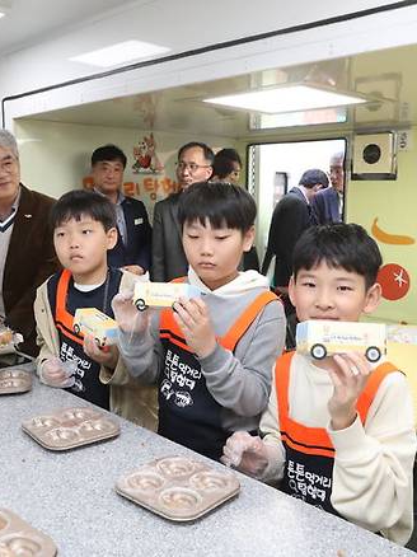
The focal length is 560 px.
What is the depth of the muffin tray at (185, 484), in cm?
121.3
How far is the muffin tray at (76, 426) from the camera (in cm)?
151.1
